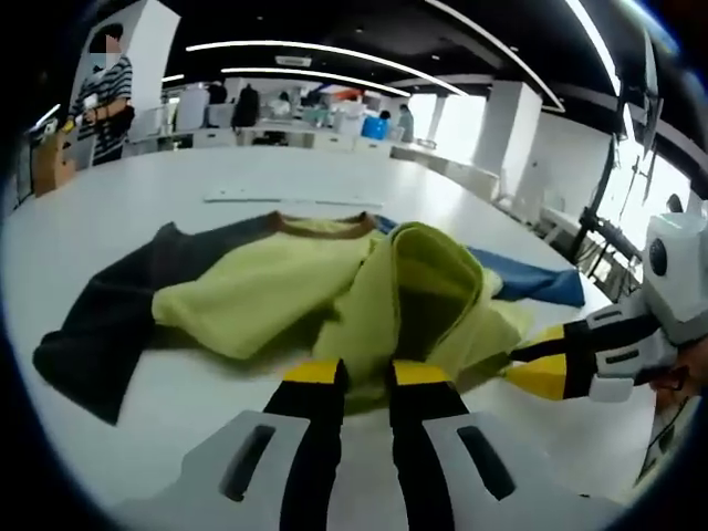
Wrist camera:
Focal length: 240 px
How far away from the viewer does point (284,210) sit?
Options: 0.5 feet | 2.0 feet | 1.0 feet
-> 1.0 feet
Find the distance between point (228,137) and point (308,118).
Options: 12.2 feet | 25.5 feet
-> 12.2 feet
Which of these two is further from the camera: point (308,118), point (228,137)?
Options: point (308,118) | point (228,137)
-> point (308,118)
